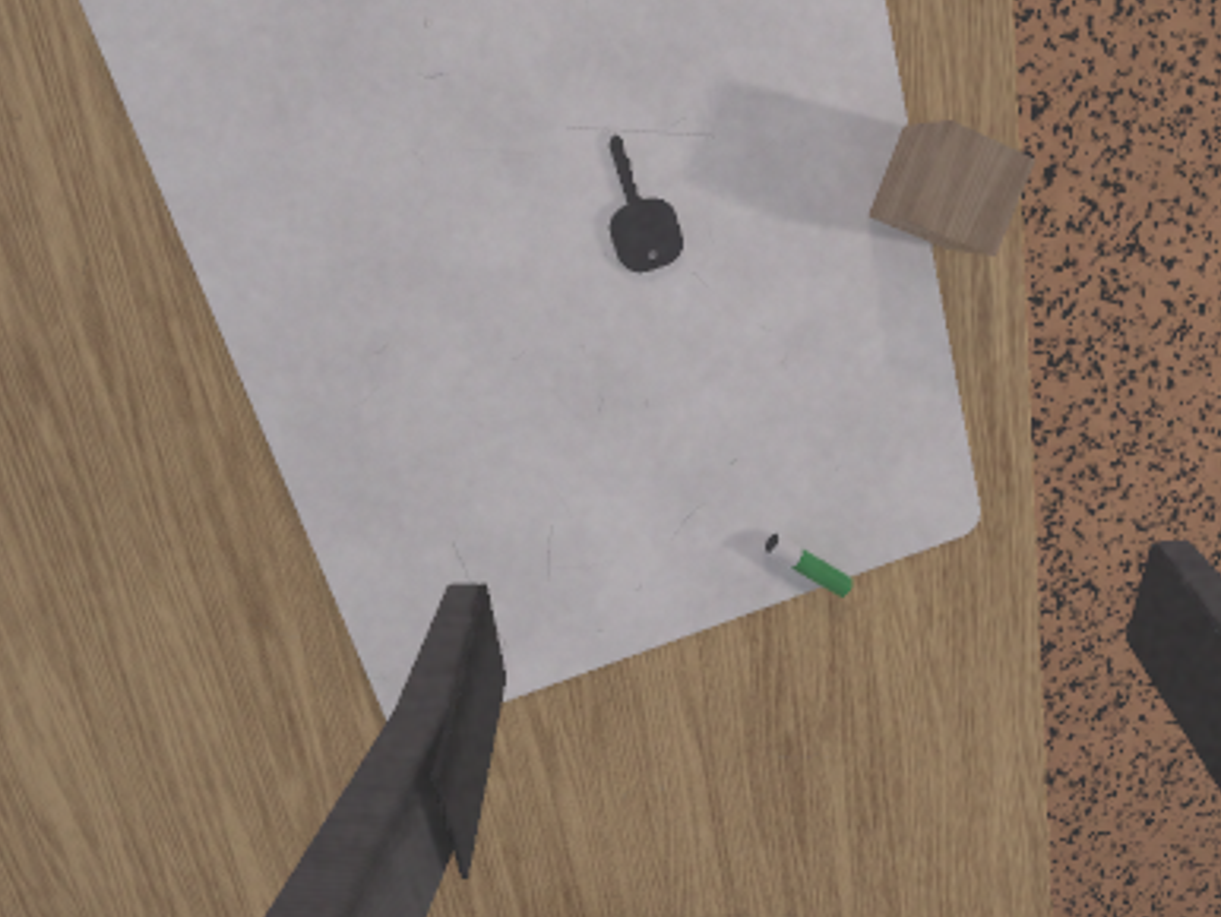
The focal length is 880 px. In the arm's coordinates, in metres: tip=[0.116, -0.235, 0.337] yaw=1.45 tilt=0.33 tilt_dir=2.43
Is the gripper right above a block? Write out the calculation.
Block: pixel (950, 188)
Where the gripper would land: (610, 329)
Offset right in the image ~ 0.130 m
Offset up in the image ~ 0.050 m
Image right, in the arm's axes = (cos(yaw), sin(yaw)) = (cos(1.45), sin(1.45)) = (0.121, 0.993)
Image up, in the arm's axes = (-sin(yaw), cos(yaw)) = (-0.993, 0.121)
Move = offset right * image right + offset up * image up = 0.130 * (0.121, 0.993) + 0.050 * (-0.993, 0.121) = (-0.034, 0.135) m
Goal = tip + move = (0.116, -0.235) + (-0.034, 0.135) = (0.082, -0.100) m
Length of the move = sqrt((-0.034)**2 + 0.135**2) = 0.139 m
Lined up (within 0.02 m)? 0.139 >= 0.02, so no
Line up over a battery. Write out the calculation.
Battery: pixel (808, 564)
Where the gripper would land: (610, 329)
Offset right in the image ~ 0.079 m
Offset up in the image ~ -0.111 m
Image right, in the arm's axes = (cos(yaw), sin(yaw)) = (cos(1.45), sin(1.45)) = (0.121, 0.993)
Image up, in the arm's axes = (-sin(yaw), cos(yaw)) = (-0.993, 0.121)
Move = offset right * image right + offset up * image up = 0.079 * (0.121, 0.993) + (-0.111) * (-0.993, 0.121) = (0.120, 0.065) m
Goal = tip + move = (0.116, -0.235) + (0.120, 0.065) = (0.236, -0.170) m
Length of the move = sqrt(0.120**2 + 0.065**2) = 0.136 m
Lined up already (within 0.02 m)? 0.136 >= 0.02, so no
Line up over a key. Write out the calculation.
Key: pixel (643, 222)
Where the gripper would land: (610, 329)
Offset right in the image ~ 0.017 m
Offset up in the image ~ 0.042 m
Image right, in the arm's axes = (cos(yaw), sin(yaw)) = (cos(1.45), sin(1.45)) = (0.121, 0.993)
Image up, in the arm's axes = (-sin(yaw), cos(yaw)) = (-0.993, 0.121)
Move = offset right * image right + offset up * image up = 0.017 * (0.121, 0.993) + 0.042 * (-0.993, 0.121) = (-0.040, 0.022) m
Goal = tip + move = (0.116, -0.235) + (-0.040, 0.022) = (0.076, -0.213) m
Length of the move = sqrt((-0.040)**2 + 0.022**2) = 0.046 m
Lined up already (within 0.02 m)? 0.046 >= 0.02, so no
